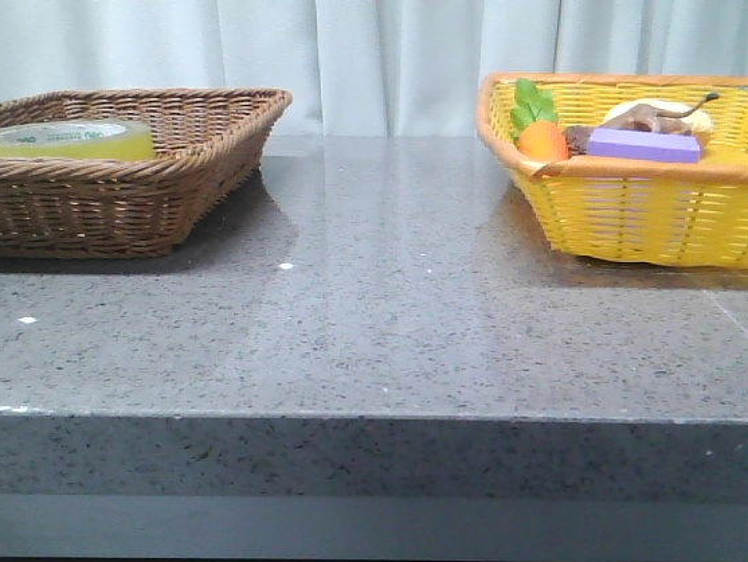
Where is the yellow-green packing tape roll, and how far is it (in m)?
(35, 140), 0.469 m
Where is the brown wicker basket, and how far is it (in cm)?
(204, 139), 65.7 cm
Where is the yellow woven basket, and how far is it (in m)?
(747, 202), 0.339 m
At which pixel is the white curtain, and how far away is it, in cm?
(348, 67), 79.9 cm
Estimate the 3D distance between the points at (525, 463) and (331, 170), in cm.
66.3
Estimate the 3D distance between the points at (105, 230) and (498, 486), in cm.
27.3
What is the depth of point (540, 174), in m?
0.327
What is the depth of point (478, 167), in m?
0.859
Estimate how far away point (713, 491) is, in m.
0.260
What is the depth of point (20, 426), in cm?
25.5
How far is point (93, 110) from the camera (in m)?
0.657
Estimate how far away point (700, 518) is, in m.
0.292
